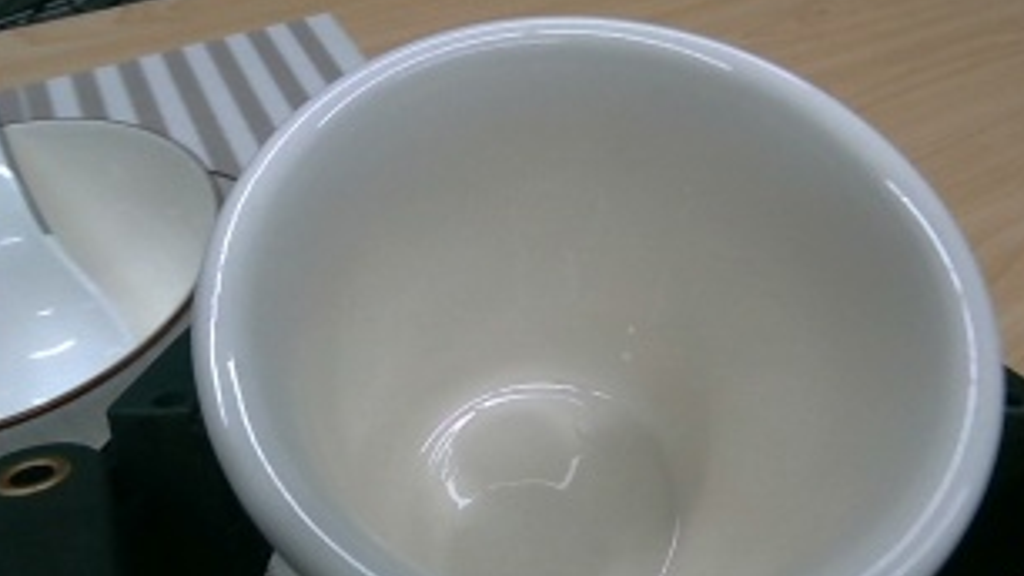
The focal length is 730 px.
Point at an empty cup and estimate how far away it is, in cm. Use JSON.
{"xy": [600, 363], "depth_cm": 12.1}
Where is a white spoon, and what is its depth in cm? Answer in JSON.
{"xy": [5, 232], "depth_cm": 21.4}
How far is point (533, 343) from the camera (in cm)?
12.0
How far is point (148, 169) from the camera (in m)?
0.218
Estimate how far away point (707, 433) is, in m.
0.108
